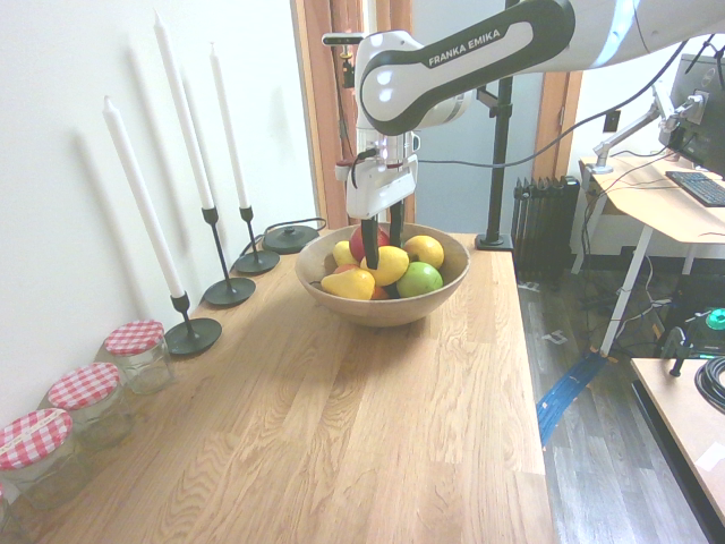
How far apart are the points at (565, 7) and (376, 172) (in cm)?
31.3
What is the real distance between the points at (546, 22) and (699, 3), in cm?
12.7
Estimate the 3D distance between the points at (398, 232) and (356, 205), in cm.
16.4
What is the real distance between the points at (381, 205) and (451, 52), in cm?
26.1
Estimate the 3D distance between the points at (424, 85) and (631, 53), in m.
0.21
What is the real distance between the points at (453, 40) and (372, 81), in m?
0.10
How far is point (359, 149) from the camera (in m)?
0.70
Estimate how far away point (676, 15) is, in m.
0.41
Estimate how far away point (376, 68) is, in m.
0.54
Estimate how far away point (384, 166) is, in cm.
69.3
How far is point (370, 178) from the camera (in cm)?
65.8
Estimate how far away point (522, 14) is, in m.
0.45
